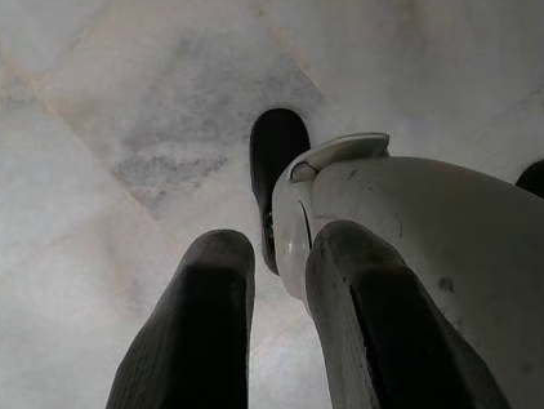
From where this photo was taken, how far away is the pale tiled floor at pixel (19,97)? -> 603 mm
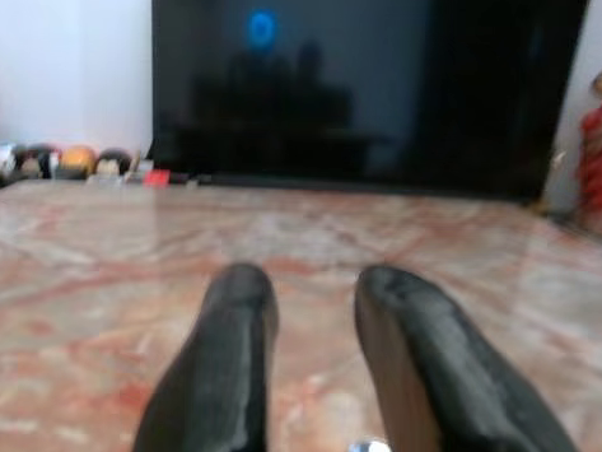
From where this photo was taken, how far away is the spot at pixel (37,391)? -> 313 mm
